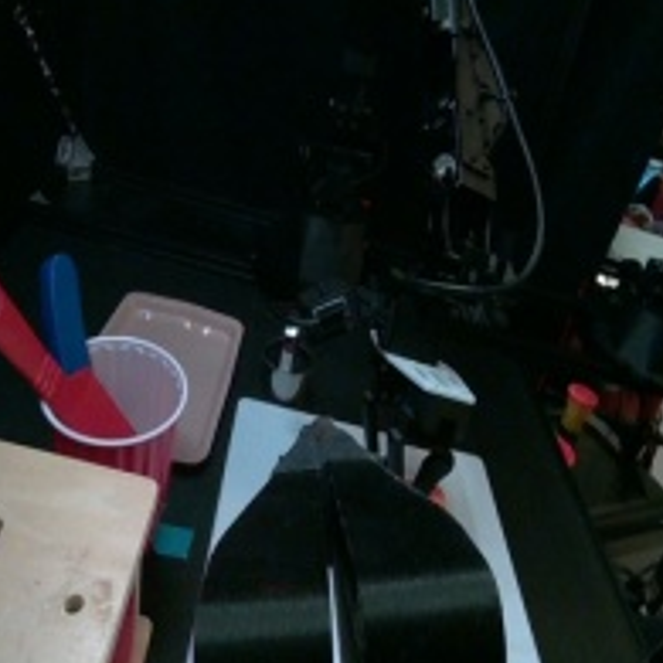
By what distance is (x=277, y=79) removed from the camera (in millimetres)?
880

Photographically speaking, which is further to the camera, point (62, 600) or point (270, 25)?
point (270, 25)

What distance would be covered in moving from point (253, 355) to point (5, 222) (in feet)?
1.243

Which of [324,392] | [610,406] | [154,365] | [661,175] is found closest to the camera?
[154,365]

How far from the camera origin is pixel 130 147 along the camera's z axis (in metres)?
0.929

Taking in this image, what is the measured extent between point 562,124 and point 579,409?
39.6cm

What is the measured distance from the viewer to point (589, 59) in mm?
861

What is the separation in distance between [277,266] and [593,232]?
0.547m

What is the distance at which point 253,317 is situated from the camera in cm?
71.1

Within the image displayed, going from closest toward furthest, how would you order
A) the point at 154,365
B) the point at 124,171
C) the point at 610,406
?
the point at 154,365, the point at 124,171, the point at 610,406

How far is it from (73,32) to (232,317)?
473mm

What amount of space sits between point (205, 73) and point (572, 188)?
24.65 inches

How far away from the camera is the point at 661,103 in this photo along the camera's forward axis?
2.751 feet

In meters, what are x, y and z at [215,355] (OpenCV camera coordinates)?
(-0.138, 0.022, 0.628)

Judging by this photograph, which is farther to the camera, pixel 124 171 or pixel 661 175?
pixel 661 175

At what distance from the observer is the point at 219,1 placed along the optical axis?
0.841 metres

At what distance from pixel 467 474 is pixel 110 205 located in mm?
637

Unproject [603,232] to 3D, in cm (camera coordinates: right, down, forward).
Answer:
(45.9, -12.4, 92.4)

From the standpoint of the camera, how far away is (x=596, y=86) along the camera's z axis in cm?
86.2

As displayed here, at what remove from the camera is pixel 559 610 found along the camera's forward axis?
474mm

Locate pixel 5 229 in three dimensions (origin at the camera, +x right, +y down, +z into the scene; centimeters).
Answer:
(-44.5, -10.5, 70.7)

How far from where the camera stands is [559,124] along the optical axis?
0.898 m
